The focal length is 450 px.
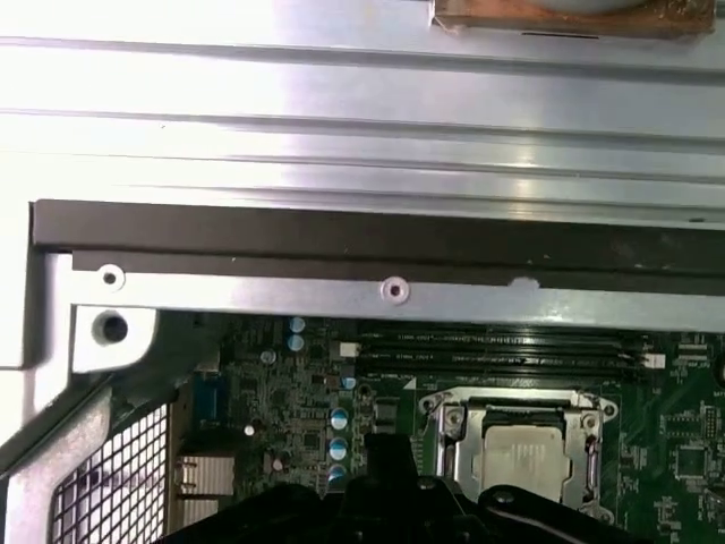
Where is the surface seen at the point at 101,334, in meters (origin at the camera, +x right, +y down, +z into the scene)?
(-0.047, 0.011, 0.081)

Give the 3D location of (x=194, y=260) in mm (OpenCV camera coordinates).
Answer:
(-29, -3, 78)

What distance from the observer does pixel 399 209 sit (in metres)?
0.258

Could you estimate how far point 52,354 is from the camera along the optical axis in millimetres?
79

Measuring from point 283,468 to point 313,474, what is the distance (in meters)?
0.015

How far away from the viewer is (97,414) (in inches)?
3.64

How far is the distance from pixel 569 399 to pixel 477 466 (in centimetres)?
5.8

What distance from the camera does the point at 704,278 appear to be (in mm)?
80

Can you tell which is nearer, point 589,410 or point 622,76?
point 589,410

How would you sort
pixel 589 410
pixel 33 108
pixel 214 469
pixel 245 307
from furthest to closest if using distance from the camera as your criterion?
pixel 33 108 > pixel 589 410 > pixel 214 469 > pixel 245 307

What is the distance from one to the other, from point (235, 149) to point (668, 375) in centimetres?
26.2

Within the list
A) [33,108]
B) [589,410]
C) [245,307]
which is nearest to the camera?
[245,307]

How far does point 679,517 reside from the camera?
230 mm

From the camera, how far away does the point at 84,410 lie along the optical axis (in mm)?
92

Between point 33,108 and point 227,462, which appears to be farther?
point 33,108

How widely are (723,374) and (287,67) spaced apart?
0.929 ft

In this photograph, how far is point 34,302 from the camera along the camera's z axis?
7.7 cm

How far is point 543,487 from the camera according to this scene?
22.1cm

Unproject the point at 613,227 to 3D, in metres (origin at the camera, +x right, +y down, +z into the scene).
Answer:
(0.045, -0.009, 0.079)

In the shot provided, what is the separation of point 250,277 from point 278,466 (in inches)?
6.80

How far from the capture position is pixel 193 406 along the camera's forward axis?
0.211 metres

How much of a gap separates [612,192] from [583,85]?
6.3 cm
